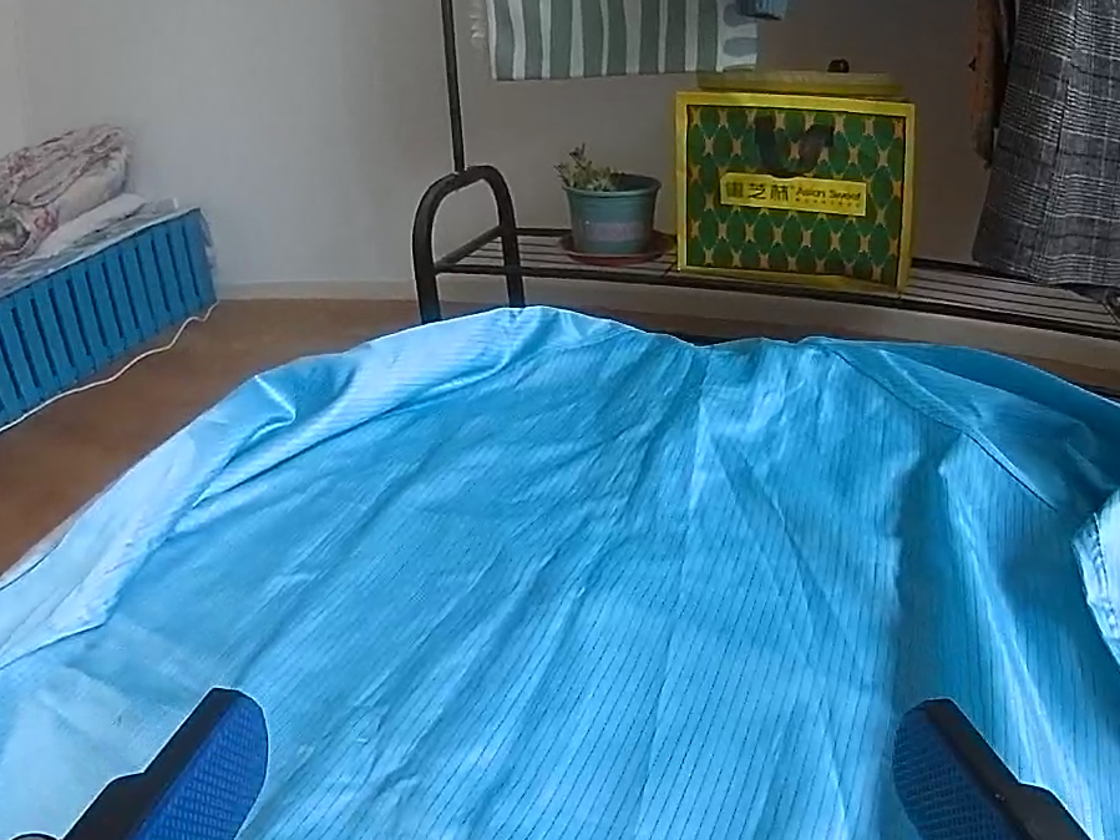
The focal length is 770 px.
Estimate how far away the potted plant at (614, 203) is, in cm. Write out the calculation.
Physical size ≈ 13.1 cm
Edges: (568, 200), (654, 206)
Apparent size = √((654 − 568)² + (206 − 200)²) = 86 px
Depth = focal length × physical size / apparent size = 770 × 13.1 / 86 = 117.3 cm
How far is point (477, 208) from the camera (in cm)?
160.7
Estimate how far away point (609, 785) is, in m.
0.275
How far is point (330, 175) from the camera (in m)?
1.718
